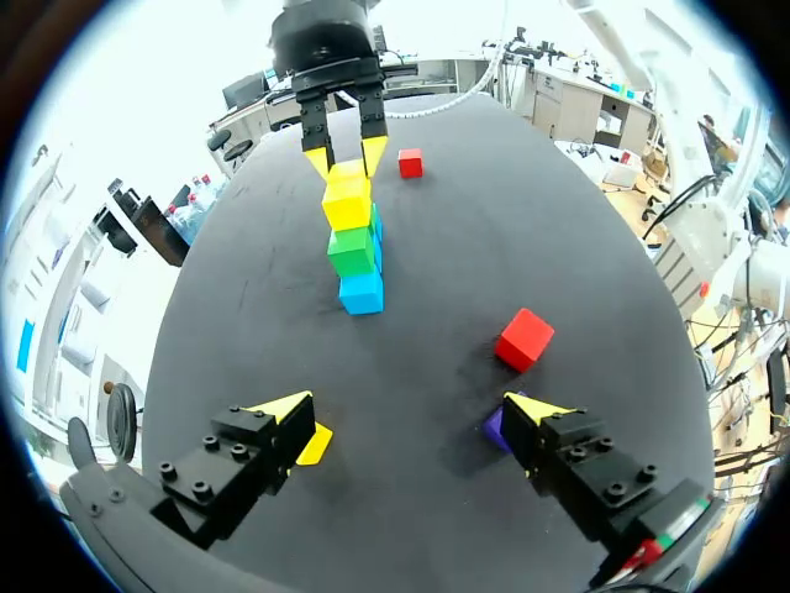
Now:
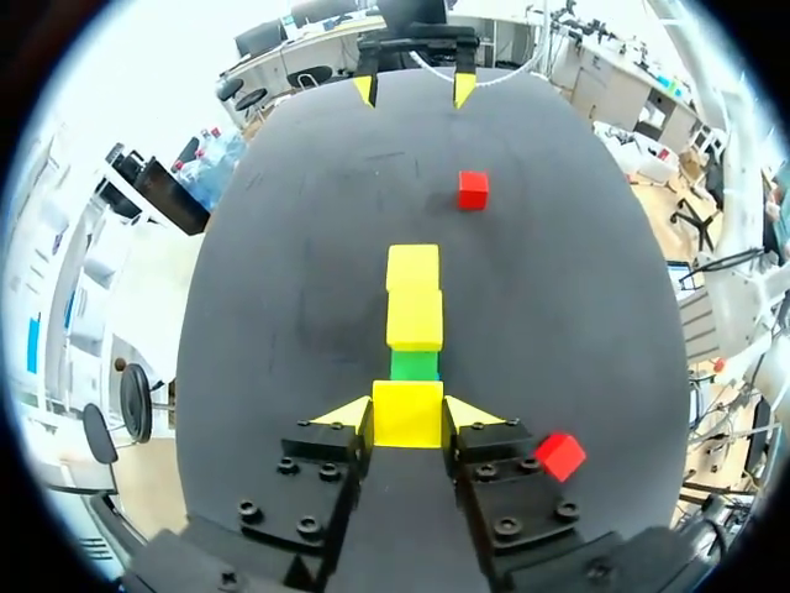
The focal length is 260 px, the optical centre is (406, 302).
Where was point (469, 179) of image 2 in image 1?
[406, 154]
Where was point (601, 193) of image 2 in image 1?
[532, 158]
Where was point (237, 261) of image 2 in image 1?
[223, 242]
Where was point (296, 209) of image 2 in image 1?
[274, 201]
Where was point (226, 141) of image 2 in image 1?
[216, 188]
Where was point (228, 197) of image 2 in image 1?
[218, 206]
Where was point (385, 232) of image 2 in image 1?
hidden
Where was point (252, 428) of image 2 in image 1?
[213, 367]
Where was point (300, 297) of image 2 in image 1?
[271, 253]
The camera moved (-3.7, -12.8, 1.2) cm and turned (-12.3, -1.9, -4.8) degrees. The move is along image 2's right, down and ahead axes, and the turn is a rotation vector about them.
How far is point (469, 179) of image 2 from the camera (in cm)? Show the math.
In image 1: (406, 154)
Lens distortion: too large to triangulate
Depth by eye ≈ 24.8 cm
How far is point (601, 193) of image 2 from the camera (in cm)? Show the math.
In image 1: (532, 158)
Lens distortion: too large to triangulate
Depth by eye ≈ 26.3 cm
